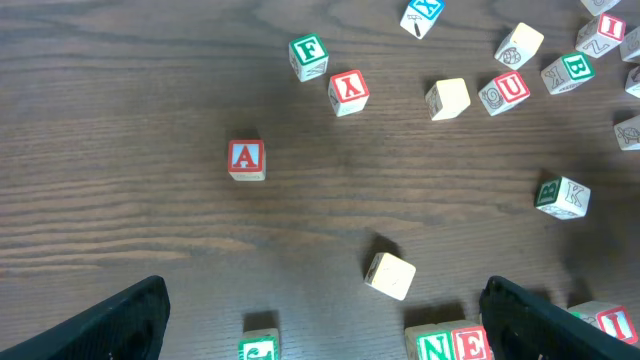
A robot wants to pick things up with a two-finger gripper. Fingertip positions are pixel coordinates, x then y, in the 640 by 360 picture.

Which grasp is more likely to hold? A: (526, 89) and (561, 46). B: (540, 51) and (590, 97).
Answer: B

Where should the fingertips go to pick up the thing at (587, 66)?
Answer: [[529, 65], [591, 90]]

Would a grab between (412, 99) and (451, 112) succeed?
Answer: No

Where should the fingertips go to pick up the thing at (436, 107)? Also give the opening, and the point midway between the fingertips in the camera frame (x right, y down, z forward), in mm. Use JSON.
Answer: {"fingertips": [[430, 80], [450, 130]], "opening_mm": 59, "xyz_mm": [124, -79, 340]}

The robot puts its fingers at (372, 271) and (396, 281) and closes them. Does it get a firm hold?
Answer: No

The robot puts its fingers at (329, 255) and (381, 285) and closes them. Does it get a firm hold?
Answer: No

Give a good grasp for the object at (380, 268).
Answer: [[358, 261], [411, 287]]

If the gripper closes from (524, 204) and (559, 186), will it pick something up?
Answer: No

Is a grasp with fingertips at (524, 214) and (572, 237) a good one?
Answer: No

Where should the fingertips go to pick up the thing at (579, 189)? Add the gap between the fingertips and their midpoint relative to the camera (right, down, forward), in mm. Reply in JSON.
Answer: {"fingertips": [[522, 186], [586, 219]], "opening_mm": 72, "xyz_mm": [234, 23, 325]}

